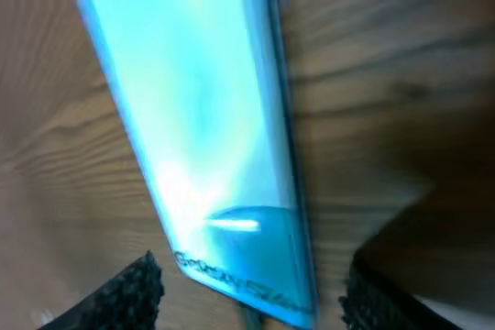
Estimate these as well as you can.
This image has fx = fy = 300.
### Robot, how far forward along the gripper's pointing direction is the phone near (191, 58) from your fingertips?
The phone near (191, 58): 20 millimetres.

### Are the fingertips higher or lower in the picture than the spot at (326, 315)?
The fingertips are higher in the picture.

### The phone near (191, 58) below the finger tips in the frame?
No.

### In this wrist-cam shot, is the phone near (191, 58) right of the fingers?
No

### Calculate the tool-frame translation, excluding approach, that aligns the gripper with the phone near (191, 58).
The gripper should go 20 millimetres to the left and 63 millimetres up.

